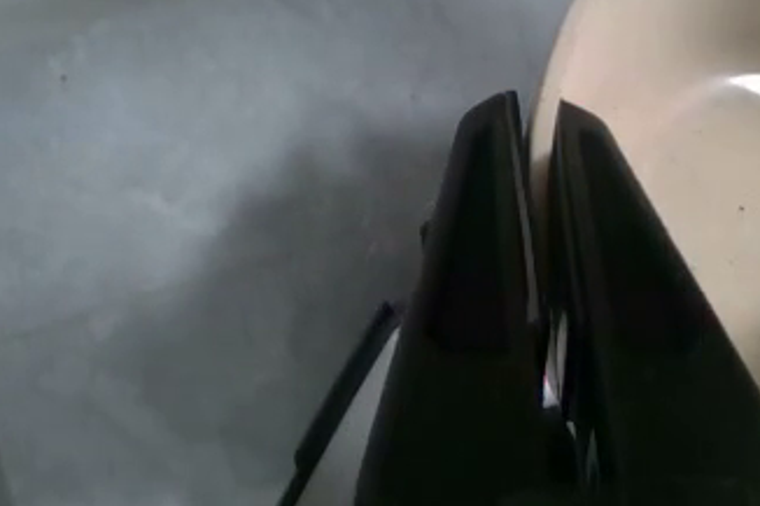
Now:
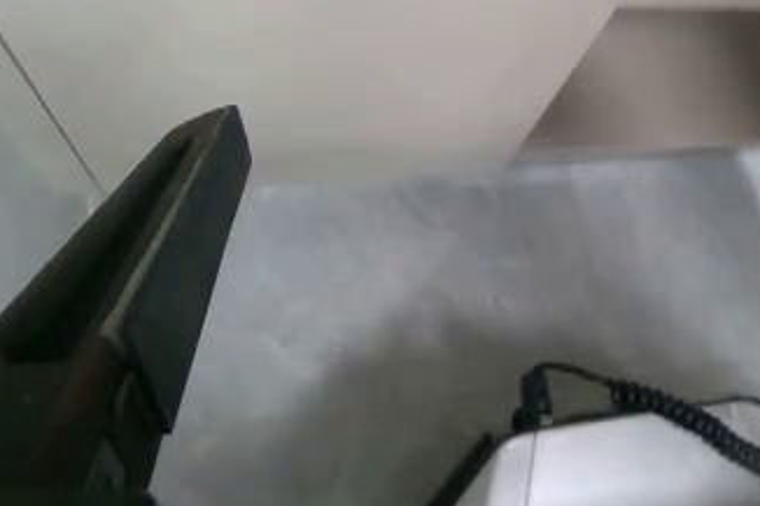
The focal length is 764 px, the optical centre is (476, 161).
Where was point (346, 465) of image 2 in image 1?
[272, 315]
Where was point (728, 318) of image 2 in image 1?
hidden
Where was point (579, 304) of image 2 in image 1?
[516, 83]
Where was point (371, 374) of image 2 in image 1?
[280, 212]
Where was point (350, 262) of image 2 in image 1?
[226, 87]
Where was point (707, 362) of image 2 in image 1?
hidden
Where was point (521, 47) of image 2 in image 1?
out of view
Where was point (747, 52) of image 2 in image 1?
out of view
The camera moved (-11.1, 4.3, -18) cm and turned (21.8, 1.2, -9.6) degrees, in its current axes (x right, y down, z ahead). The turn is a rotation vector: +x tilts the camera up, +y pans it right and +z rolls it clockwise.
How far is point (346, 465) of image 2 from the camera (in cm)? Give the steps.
Match in image 1: (272, 315)
Lens distortion: small
Without the rotation = (272, 315) rotated by (-21.8, -1.2, 9.6) degrees = (166, 614)
Parallax in x = 166 - 346 = -180 px
Pixels from centre = 166 - 476 = -310 px
Depth = (focal length · move right - pixels from centre · move ahead) / parallax = (764 · (-11.1) - (-310) · (-18)) / (-180) = (-8480.4 - 5580) / (-180) = -14060.4 / (-180) = 78.1 cm
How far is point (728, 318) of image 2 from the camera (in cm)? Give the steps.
Match in image 1: hidden, so can't triangulate
Depth by eye ≈ 95.2 cm
